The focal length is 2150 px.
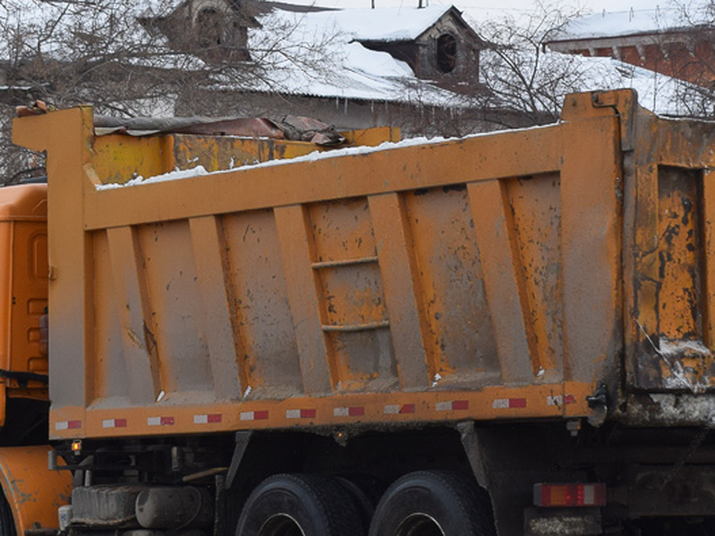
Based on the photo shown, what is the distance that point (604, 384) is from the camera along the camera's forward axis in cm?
970

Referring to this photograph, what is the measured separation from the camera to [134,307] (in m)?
12.5

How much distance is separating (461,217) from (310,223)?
113cm

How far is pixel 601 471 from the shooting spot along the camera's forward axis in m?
10.6

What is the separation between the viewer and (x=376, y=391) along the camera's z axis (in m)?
10.9

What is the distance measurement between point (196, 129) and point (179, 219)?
5.40ft

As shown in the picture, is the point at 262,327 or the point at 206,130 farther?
the point at 206,130

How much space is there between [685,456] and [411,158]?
199 centimetres

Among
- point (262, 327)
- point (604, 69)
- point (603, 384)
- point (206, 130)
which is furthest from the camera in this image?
point (604, 69)

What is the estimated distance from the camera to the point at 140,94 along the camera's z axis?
101ft

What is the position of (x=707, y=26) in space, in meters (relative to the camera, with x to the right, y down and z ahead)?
(8.10, -5.59, 49.54)

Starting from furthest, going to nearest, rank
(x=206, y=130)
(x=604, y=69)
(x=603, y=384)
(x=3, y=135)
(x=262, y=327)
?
1. (x=604, y=69)
2. (x=3, y=135)
3. (x=206, y=130)
4. (x=262, y=327)
5. (x=603, y=384)

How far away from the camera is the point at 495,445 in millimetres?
10317

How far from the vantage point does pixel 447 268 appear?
10.6 m

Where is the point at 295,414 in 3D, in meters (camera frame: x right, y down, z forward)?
(-0.33, 0.77, 11.34)

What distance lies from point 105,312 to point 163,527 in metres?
1.31

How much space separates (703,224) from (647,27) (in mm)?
48420

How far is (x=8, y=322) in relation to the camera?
13.6 m

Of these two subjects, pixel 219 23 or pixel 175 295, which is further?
pixel 219 23

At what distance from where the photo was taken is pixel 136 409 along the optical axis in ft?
40.8

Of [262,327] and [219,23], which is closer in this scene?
[262,327]

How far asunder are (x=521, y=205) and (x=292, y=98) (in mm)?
33598

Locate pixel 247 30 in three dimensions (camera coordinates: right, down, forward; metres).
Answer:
(-1.72, -3.71, 33.61)
